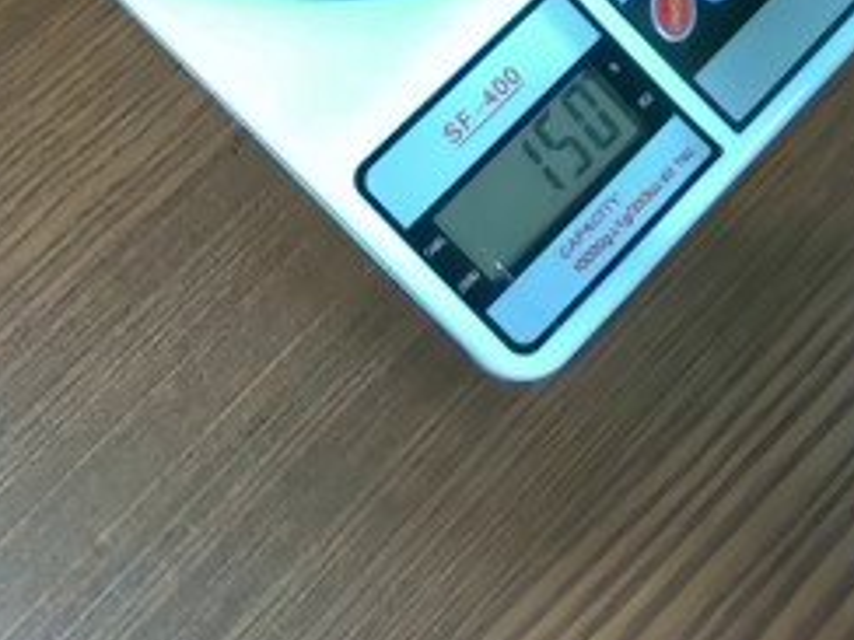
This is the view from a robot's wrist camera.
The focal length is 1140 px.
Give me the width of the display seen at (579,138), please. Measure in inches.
0.8 in
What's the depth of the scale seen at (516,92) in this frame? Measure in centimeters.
25.6 cm
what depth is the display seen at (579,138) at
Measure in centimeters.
25.7 cm
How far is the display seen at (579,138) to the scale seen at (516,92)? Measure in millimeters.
18 mm
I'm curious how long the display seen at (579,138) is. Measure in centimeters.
5.0 cm
